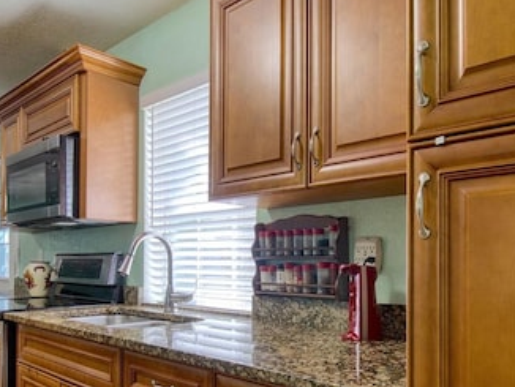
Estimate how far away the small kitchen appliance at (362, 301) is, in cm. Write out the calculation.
Opposite edges: (360, 263), (363, 341)
Physical size ≈ 23.6 cm
Apparent size = √((363 − 360)² + (341 − 263)²) = 78 px
Focal length ≈ 480 px
Depth = focal length × physical size ÷ apparent size = 480 × 23.6 ÷ 78 = 145.2 cm
